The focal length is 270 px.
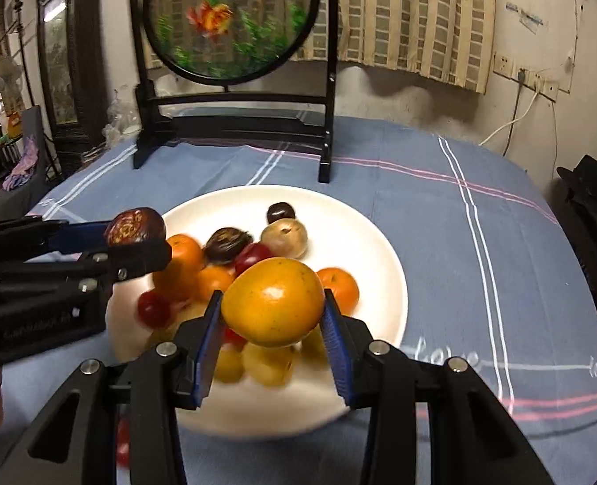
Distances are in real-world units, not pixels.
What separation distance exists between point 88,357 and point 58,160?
198.2 centimetres

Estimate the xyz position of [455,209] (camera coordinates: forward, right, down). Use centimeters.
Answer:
(32.1, 21.4, -4.1)

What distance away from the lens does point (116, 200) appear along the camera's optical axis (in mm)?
337

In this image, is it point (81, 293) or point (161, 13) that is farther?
point (161, 13)

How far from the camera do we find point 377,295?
8.72 inches

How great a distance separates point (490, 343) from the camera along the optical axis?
0.190 m

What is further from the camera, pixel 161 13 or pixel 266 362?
pixel 161 13

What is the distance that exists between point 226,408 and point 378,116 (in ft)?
3.440

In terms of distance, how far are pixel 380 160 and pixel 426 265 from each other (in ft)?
0.710

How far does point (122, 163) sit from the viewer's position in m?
0.417

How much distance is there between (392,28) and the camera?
2.077ft

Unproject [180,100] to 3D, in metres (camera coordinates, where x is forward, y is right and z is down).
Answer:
(0.396, -0.202, -0.247)

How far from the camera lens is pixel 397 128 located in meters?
0.504

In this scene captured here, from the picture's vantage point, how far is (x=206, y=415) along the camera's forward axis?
0.142 m

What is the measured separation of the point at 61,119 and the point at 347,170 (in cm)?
178.5

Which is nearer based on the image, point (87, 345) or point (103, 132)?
point (87, 345)

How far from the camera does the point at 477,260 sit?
10.26 inches

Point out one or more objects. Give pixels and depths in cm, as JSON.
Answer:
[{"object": "dark purple mangosteen", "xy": [134, 227], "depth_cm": 13.1}, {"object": "yellow-orange fruit", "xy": [274, 299], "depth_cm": 9.4}, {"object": "black wooden stand", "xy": [234, 124], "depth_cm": 42.3}, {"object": "white plate", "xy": [369, 240], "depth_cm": 25.4}]
